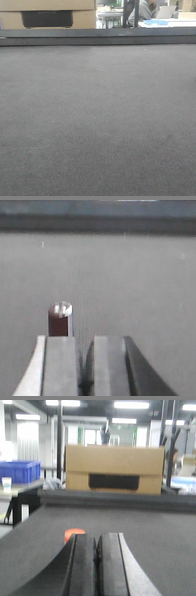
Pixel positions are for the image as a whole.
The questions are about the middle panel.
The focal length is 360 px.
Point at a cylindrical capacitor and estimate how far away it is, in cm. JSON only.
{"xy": [60, 318], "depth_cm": 41.8}
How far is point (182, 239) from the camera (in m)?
0.861
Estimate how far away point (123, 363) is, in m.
0.099
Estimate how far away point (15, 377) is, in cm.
38.0
